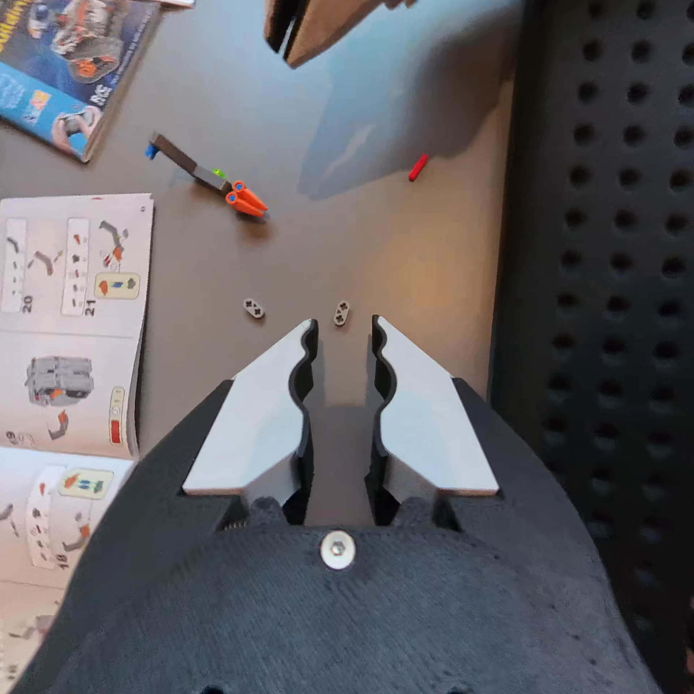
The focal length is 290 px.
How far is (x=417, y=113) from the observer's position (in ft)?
0.60

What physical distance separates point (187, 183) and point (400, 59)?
0.529ft

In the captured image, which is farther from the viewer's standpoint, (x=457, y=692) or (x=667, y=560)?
(x=667, y=560)

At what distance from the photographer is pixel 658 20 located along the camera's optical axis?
146 millimetres

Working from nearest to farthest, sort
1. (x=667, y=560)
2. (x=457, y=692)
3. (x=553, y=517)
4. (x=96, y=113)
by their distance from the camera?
(x=457, y=692) → (x=553, y=517) → (x=667, y=560) → (x=96, y=113)

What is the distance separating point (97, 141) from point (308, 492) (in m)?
0.29

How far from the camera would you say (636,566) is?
0.15 metres

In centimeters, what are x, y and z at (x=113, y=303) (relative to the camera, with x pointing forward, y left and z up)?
(20.5, 16.5, 3.1)

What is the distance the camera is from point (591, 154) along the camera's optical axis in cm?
14.9

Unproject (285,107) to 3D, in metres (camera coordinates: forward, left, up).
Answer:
(0.194, 0.041, 0.159)

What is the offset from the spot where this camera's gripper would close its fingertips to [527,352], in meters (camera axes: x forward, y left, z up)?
(0.002, -0.096, -0.017)

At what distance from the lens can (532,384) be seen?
0.15 metres

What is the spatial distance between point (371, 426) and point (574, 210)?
0.531 feet

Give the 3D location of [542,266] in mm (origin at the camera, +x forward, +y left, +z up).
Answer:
(153, -103, 42)

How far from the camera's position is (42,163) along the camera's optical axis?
0.22 m

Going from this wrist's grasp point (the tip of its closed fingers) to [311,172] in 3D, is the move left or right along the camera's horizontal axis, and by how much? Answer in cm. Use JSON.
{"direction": "left", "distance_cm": 2.3}

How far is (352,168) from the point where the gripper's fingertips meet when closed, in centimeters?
10.6

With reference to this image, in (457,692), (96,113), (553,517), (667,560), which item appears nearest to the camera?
(457,692)

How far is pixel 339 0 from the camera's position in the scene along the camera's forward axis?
10.3 cm

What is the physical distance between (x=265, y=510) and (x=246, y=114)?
241 mm

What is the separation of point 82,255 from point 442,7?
0.952ft

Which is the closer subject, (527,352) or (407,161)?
(527,352)

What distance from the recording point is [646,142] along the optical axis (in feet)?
0.48

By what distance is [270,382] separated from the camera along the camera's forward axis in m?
0.09

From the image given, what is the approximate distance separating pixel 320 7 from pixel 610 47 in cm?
15.4

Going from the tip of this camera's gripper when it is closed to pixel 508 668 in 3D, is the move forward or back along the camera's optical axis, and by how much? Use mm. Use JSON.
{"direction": "back", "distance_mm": 114}

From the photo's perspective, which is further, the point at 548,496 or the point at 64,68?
the point at 64,68
